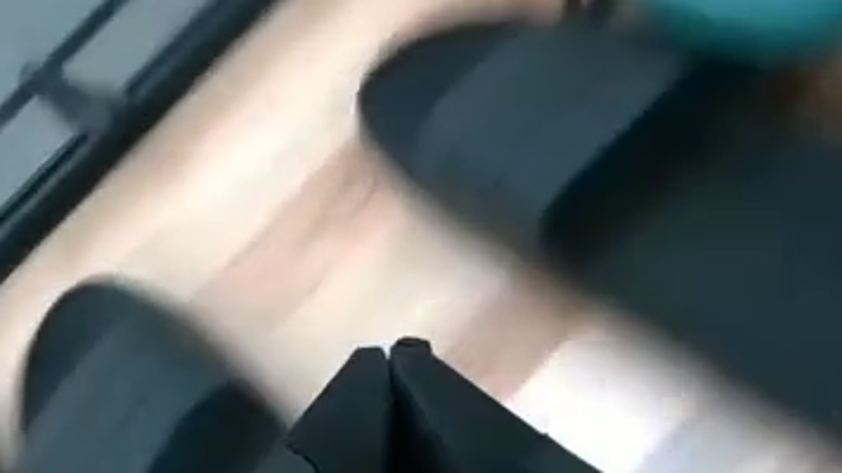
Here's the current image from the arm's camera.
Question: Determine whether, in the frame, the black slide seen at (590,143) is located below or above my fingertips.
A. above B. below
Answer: A. above

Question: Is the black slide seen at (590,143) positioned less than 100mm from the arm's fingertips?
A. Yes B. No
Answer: B. No

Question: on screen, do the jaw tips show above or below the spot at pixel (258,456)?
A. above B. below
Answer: A. above

